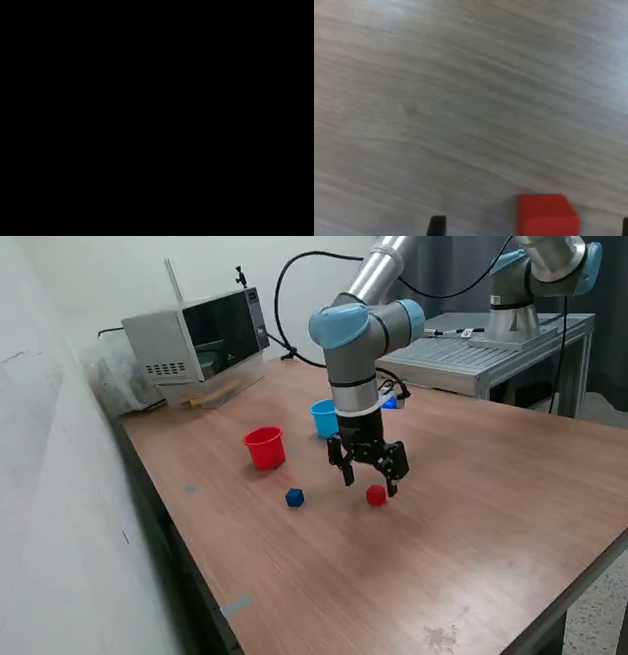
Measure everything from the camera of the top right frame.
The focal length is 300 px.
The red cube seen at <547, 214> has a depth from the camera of 14.5 cm.
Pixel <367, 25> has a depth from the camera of 15.5 cm.
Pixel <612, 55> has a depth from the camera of 15.7 cm.
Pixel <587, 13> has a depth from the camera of 15.4 cm.
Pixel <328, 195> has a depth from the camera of 16.8 cm.
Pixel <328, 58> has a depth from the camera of 15.7 cm.
